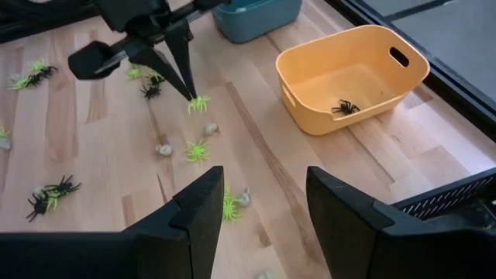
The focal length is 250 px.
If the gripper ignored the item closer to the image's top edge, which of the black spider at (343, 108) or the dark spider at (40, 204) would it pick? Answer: The dark spider.
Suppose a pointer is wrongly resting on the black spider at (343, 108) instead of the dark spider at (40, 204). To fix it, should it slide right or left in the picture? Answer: Left.
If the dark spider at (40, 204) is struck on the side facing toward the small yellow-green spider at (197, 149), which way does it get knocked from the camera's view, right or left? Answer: Left.
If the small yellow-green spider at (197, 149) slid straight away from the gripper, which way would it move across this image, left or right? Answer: Left.
